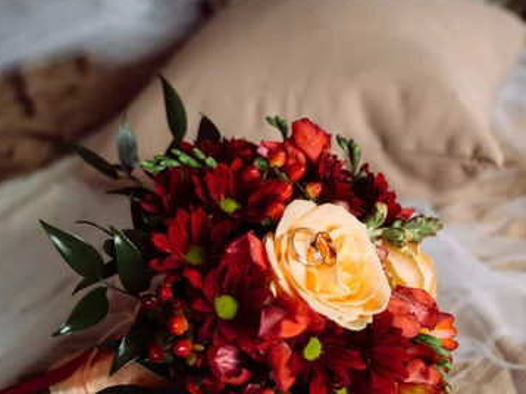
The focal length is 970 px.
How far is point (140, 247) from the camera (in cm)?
60.7
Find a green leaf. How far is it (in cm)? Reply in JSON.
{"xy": [174, 110], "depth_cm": 71.1}
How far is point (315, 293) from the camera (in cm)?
55.6
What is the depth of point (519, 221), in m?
0.872
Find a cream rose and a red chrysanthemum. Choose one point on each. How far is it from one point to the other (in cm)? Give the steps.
Cream rose: pixel (335, 280), depth ≈ 56.0 cm
Red chrysanthemum: pixel (307, 349), depth ≈ 55.1 cm
Difference in the image plane ≈ 4.2 cm
Depth difference = 56.0 - 55.1 = 0.9 cm
Straight-line distance = √(difference in the image plane² + depth difference²) = √(4.2² + 0.9²) = 4.3 cm
